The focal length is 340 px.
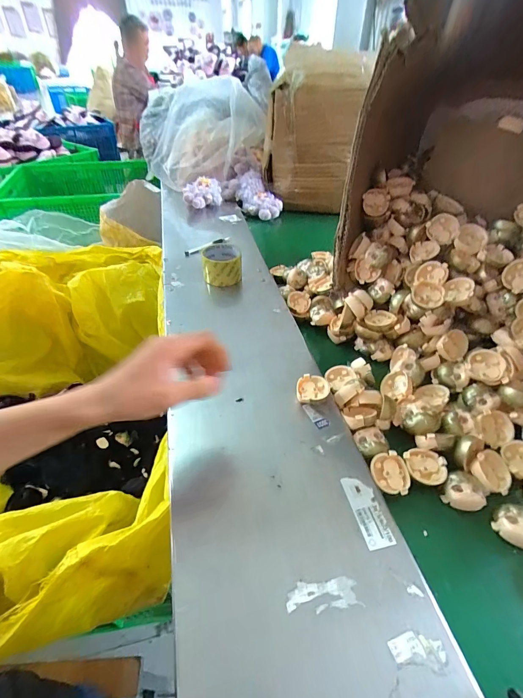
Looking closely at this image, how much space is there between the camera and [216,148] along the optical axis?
108.6 cm

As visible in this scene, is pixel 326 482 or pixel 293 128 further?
pixel 293 128

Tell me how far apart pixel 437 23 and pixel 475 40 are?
12.5 cm

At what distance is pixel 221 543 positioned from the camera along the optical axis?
352 mm

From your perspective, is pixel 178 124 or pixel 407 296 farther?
pixel 178 124

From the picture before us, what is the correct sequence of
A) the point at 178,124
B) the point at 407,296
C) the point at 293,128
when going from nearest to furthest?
the point at 407,296, the point at 293,128, the point at 178,124

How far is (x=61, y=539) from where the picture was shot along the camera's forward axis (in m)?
0.48

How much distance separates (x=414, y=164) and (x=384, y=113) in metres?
0.19

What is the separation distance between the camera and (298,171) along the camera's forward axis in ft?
3.33

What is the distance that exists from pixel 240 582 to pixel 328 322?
444 mm

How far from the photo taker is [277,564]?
1.103 ft

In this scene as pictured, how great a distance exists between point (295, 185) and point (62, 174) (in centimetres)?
155.1

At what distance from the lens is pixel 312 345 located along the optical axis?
28.61 inches

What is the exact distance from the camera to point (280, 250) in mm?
1253

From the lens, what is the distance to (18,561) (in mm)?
438

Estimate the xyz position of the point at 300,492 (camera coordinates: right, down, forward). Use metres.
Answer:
(0.045, 0.166, 0.390)

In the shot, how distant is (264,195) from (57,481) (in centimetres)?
94.2

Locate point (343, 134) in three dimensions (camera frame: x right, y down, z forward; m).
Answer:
(0.222, -0.577, 0.905)

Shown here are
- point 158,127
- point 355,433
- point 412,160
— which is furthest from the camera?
point 158,127

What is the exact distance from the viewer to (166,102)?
1.27 metres

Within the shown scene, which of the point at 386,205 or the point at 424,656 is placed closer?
the point at 424,656

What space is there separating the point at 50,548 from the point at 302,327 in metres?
0.55

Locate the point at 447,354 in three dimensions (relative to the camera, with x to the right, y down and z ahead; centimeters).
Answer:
(29.4, 0.9, 53.1)
